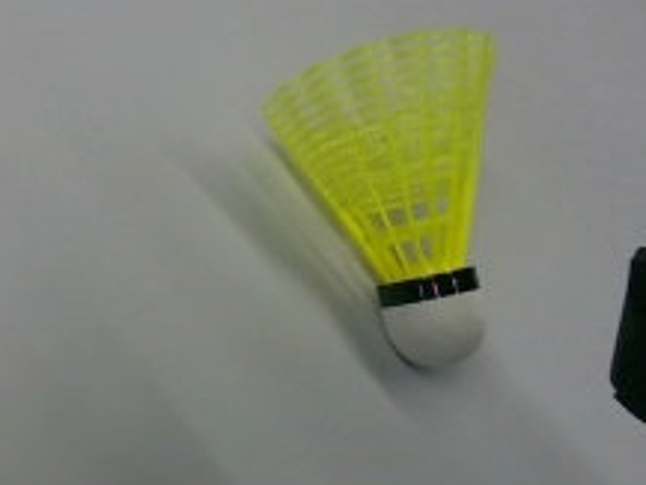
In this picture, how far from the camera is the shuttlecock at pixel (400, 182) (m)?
Somewhere near 0.165 m.
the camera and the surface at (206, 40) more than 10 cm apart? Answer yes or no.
Yes.
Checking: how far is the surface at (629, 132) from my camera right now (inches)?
Depth: 10.3 in.
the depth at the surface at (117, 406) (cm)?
About 15.4 cm from the camera.
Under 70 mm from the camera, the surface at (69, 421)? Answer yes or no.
No.
